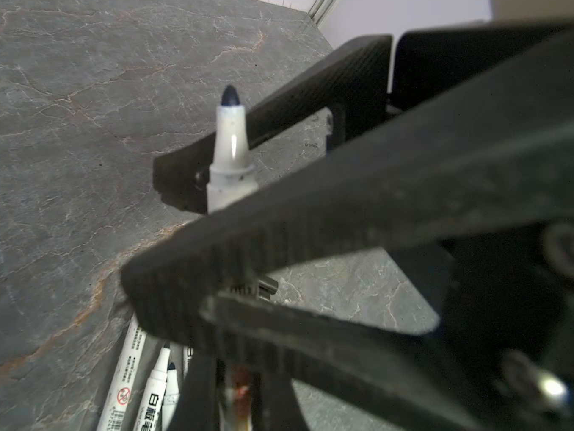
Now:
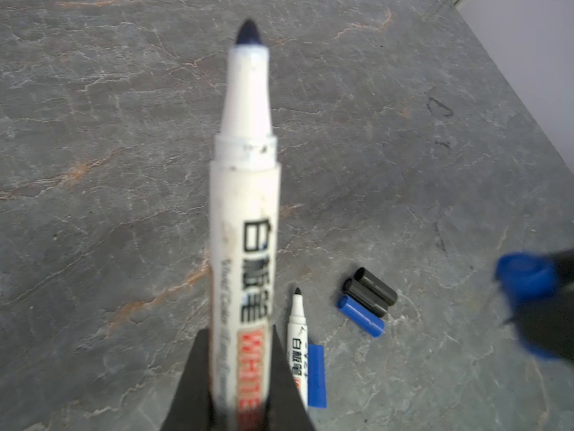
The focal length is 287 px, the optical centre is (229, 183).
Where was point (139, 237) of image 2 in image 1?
[15, 289]
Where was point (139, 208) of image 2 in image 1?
[12, 259]
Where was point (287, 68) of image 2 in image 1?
[168, 94]
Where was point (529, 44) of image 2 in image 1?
hidden
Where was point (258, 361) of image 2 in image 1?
moved
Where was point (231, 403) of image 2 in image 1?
moved
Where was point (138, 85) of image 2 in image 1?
[3, 128]
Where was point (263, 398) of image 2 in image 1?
moved
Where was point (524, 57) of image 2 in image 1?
hidden
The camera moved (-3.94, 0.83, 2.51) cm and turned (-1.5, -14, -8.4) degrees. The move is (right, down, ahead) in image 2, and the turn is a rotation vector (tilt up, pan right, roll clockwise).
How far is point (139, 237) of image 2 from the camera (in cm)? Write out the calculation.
Same point in image 1: (15, 289)
Lens distortion: small, but non-square pixels can throw off triangulation
Depth ≈ 20.4 cm
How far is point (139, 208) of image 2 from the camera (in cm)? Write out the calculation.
Same point in image 1: (12, 259)
Lens distortion: small
Corrected for the turn = (12, 259) rotated by (1.5, 14, 8.4) degrees = (101, 218)
Shift in x = 101 - 139 = -38 px
Pixels from centre = 101 - 229 = -128 px
Depth = (focal length × move right - pixels from centre × move ahead) / shift = (287 × (-3.94) - (-128) × 2.51) / (-38) = (-1130.78 - (-321.28)) / (-38) = -809.5 / (-38) = 21.3 cm
